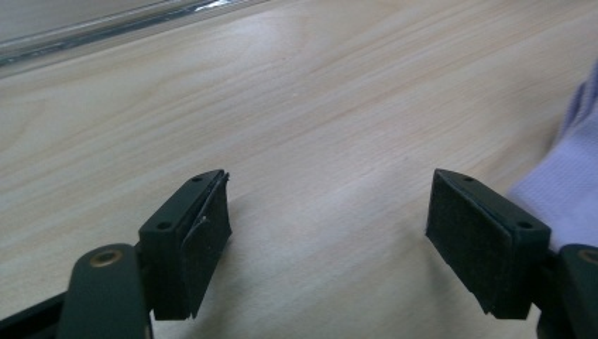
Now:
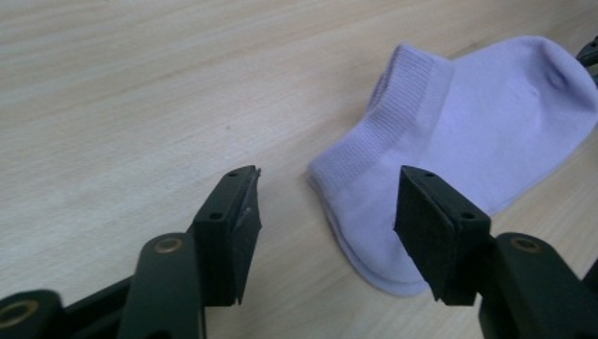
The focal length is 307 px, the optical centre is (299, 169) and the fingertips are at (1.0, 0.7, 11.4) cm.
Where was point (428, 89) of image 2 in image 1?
out of view
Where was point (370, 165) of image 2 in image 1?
[591, 188]
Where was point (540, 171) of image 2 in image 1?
out of view
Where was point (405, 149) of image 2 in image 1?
out of view
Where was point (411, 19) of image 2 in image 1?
[574, 32]
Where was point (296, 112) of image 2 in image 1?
[473, 139]
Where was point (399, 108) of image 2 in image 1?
out of view
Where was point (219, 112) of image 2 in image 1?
[394, 144]
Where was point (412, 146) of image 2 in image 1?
out of view
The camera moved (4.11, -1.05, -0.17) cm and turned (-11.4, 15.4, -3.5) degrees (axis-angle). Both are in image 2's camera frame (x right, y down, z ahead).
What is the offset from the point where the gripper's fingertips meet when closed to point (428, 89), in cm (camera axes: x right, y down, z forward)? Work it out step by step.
Match in image 1: out of view, so can't triangulate
Depth ≈ 13.9 cm
Right of the camera = (x − centre x) × depth / focal length = (428 − 299) × 13.9 / 307 = 5.8 cm
Down from the camera = (y − centre y) × depth / focal length = (89 − 169) × 13.9 / 307 = -3.6 cm
Offset = (right, down, depth) − fingertips = (5.8, -3.6, 13.9) − (1.0, 0.7, 11.4) = (4.8, -4.3, 2.5) cm
If I closed now, would that point be between the fingertips? no
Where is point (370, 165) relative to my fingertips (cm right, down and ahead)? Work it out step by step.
Match in image 1: (591, 188)
Lens distortion: small
Without the rotation = (591, 188) rotated by (11.4, -15.4, 3.5) degrees = (464, 141)
Shift in x = 464 − 370 = 94 px
Pixels from centre = 464 − 299 = 165 px
Depth = (focal length × move right − pixels from centre × move ahead) / shift = (307 × 4.11 − 165 × (-0.17)) / 94 = (1261.77 − (-28.05)) / 94 = 1289.82 / 94 = 13.7 cm
Right of the camera = (x − centre x) × depth / focal length = (370 − 299) × 13.7 / 307 = 3.2 cm
Down from the camera = (y − centre y) × depth / focal length = (165 − 169) × 13.7 / 307 = -0.2 cm
Offset = (right, down, depth) − fingertips = (3.2, -0.2, 13.7) − (1.0, 0.7, 11.4) = (2.2, -0.9, 2.3) cm
If I closed now, would that point be between the fingertips? no
